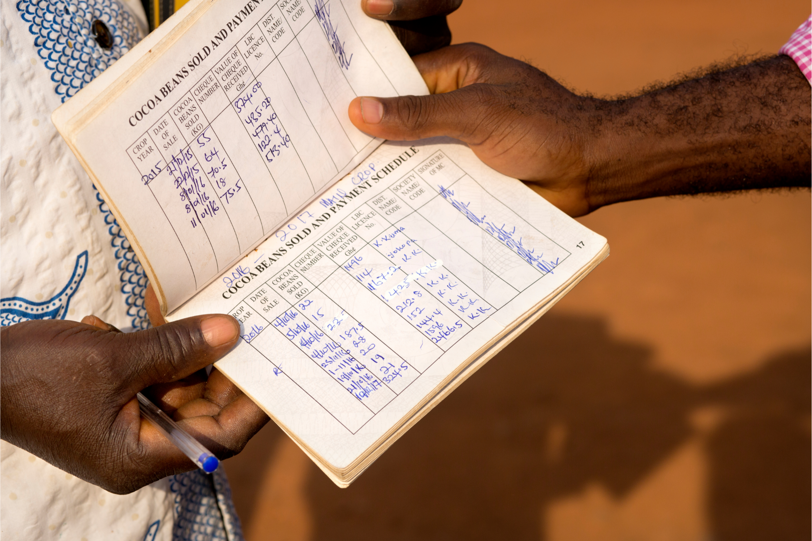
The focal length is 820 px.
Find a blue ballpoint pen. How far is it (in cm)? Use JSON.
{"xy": [178, 435], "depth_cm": 42.4}
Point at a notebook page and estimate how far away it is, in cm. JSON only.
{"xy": [387, 292], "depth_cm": 45.6}
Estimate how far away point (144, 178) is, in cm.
41.2
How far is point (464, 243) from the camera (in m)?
0.478
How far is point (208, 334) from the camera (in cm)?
42.3
